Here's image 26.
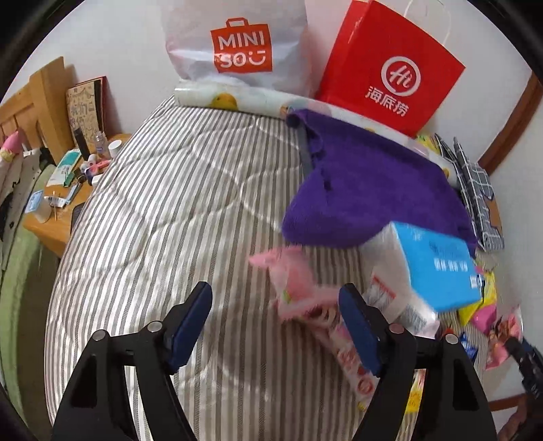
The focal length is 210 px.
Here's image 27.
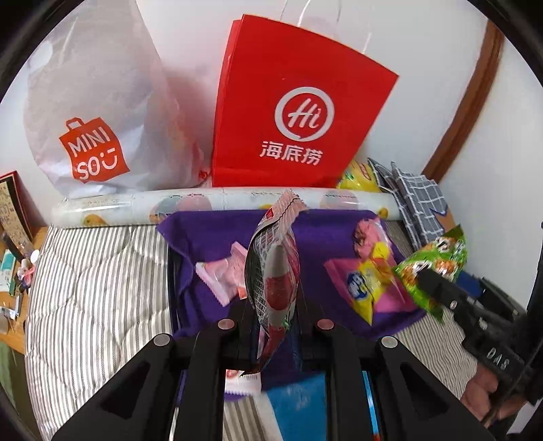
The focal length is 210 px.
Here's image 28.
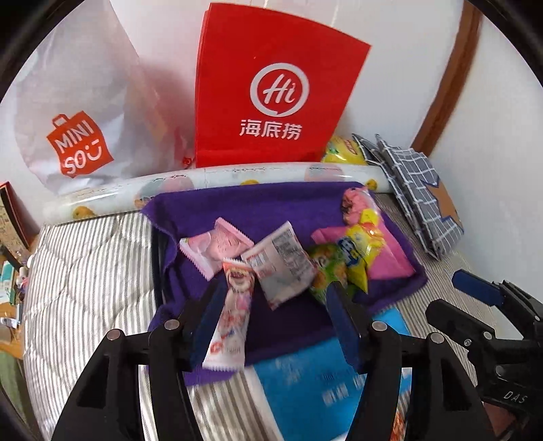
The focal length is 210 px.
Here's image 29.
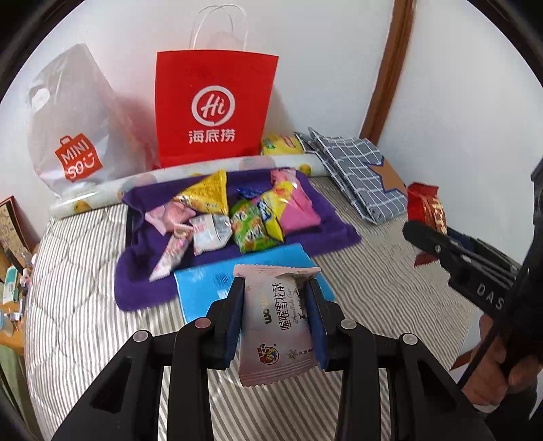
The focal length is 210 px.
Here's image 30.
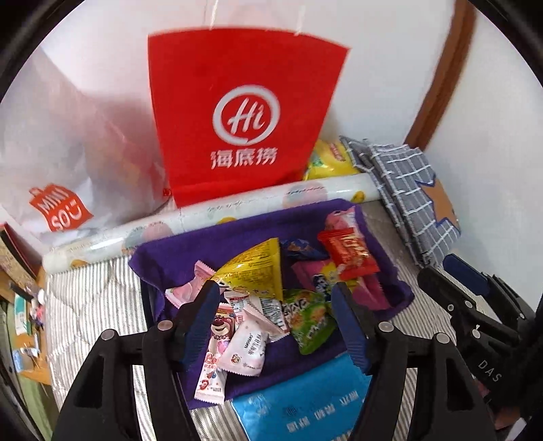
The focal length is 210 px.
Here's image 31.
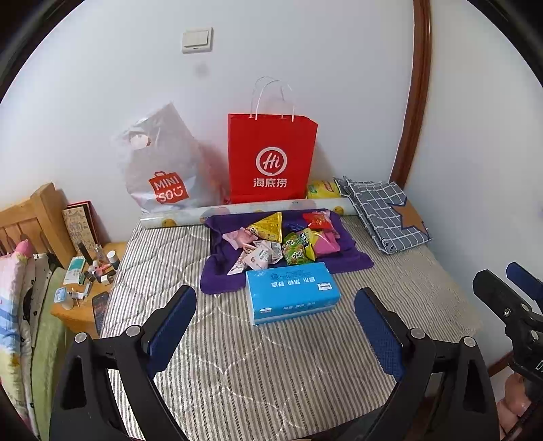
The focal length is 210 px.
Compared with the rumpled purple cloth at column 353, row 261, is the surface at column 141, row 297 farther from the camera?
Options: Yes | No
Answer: No
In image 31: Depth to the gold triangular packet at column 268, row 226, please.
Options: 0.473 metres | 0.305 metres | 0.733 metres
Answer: 0.473 metres
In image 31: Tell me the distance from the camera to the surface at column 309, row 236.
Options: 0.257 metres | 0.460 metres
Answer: 0.460 metres
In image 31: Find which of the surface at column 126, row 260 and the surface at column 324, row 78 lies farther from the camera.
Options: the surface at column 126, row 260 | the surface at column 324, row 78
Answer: the surface at column 324, row 78
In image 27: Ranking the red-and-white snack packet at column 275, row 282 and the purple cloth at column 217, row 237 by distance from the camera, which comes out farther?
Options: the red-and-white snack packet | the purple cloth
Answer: the purple cloth
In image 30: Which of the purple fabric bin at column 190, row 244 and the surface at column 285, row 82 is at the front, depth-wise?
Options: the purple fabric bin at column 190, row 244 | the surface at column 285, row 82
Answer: the surface at column 285, row 82
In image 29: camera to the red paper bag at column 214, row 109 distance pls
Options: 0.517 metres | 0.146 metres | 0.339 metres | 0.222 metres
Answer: 0.339 metres
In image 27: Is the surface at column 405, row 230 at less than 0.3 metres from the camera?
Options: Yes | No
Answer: No
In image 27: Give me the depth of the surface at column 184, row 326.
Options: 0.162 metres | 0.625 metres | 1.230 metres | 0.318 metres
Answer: 0.162 metres
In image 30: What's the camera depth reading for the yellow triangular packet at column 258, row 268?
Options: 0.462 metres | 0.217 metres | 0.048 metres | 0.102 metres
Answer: 0.217 metres
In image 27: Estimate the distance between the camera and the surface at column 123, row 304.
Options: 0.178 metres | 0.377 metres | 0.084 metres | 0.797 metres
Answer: 0.178 metres
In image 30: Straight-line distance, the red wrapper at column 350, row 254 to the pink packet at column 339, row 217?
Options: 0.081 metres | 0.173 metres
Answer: 0.081 metres
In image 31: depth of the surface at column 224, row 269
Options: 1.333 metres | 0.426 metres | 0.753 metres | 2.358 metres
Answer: 0.426 metres
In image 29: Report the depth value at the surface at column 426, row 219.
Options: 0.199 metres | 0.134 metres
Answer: 0.134 metres
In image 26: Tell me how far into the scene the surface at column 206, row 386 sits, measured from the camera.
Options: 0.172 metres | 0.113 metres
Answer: 0.113 metres
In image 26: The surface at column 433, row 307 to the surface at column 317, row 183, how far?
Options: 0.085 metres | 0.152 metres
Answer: 0.152 metres
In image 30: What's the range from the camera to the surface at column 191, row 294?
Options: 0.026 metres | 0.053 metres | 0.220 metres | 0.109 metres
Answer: 0.220 metres
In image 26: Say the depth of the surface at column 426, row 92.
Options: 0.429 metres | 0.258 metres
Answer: 0.258 metres
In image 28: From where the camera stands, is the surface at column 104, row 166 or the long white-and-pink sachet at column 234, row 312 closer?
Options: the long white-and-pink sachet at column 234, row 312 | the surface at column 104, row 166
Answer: the long white-and-pink sachet at column 234, row 312
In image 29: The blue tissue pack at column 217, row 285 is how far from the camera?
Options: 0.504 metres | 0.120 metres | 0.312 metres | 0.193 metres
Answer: 0.193 metres
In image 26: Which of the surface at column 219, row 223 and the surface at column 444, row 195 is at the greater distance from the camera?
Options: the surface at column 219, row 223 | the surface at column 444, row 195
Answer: the surface at column 444, row 195
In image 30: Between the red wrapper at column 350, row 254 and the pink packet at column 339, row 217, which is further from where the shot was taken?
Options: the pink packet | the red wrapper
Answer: the pink packet
